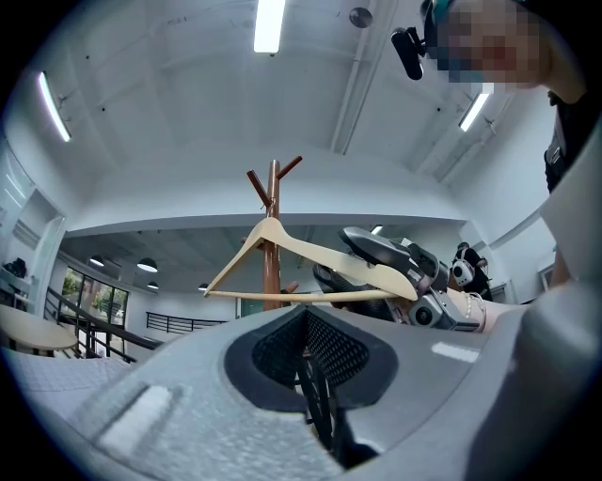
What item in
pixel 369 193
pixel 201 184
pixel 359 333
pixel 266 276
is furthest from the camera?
pixel 369 193

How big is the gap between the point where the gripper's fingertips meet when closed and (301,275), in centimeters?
558.3

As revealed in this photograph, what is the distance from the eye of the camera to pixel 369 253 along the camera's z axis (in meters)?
0.117

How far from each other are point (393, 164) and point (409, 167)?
1.531 ft

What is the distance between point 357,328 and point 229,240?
422.1cm

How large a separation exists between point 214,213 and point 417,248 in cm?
145.3

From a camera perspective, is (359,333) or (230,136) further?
(230,136)

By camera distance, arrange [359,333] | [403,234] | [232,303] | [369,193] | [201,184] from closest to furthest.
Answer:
[359,333] < [201,184] < [369,193] < [403,234] < [232,303]

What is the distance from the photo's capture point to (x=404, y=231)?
3.730 metres

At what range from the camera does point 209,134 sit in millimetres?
1563

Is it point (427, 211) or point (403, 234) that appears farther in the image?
point (403, 234)

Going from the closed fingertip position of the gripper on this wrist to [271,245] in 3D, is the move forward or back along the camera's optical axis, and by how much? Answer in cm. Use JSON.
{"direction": "forward", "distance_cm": 14.7}

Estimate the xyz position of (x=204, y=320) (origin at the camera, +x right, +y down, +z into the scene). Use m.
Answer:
(-3.786, 3.230, 4.429)

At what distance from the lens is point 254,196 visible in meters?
1.371

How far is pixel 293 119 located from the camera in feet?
5.262

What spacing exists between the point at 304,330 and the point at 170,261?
248.90 inches

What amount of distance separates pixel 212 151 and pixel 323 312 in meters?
2.377

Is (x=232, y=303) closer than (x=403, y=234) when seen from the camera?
No

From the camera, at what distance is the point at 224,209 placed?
4.105 ft

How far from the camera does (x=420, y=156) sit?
191.5 cm

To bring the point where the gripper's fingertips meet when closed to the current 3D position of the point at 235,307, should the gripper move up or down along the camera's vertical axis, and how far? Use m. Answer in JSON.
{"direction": "down", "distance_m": 2.645}

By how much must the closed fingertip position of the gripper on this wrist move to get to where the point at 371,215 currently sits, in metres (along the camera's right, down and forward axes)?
(0.769, -0.308, 1.385)

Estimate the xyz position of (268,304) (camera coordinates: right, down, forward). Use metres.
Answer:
(-0.051, 0.102, 0.202)

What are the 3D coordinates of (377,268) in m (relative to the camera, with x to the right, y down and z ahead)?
(0.068, 0.027, 0.118)

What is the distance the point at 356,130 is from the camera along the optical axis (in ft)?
5.485

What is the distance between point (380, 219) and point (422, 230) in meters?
3.064

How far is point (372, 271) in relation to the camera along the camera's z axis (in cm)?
11.8
